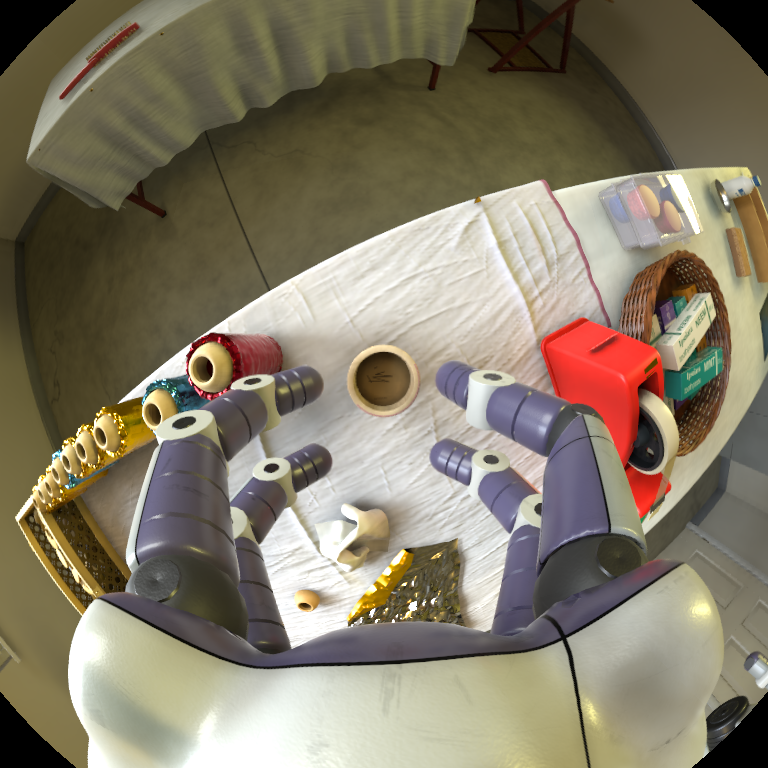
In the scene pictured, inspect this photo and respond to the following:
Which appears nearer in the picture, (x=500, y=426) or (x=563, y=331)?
(x=500, y=426)

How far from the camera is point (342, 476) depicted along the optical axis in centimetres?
30.4

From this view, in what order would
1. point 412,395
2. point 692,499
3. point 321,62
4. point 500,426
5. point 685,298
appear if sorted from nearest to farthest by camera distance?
point 500,426, point 412,395, point 685,298, point 321,62, point 692,499

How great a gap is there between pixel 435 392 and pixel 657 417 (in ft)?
0.708

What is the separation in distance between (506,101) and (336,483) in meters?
1.683

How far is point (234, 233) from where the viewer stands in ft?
3.095

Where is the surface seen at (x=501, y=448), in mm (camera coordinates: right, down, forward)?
(130, 71, 305)

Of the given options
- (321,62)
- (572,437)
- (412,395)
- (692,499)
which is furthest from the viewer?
(692,499)

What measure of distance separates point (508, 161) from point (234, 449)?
138.9 centimetres

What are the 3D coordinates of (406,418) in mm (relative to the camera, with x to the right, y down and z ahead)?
(23, 35, 296)

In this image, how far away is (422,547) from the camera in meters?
0.319

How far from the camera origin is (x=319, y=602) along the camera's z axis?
0.326m

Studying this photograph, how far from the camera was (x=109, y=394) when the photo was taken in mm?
1014

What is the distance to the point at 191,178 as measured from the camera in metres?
0.887

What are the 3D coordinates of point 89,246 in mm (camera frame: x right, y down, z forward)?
(-1570, -733, 890)

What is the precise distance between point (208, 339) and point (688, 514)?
2.951m

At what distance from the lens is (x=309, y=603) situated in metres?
0.310

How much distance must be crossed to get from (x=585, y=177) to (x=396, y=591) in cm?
167.9

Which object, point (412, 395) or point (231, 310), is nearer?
point (412, 395)

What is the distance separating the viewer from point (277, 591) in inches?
12.94

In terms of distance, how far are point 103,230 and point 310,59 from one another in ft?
4.286

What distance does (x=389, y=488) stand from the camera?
1.007 ft

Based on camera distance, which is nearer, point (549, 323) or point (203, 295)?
point (549, 323)
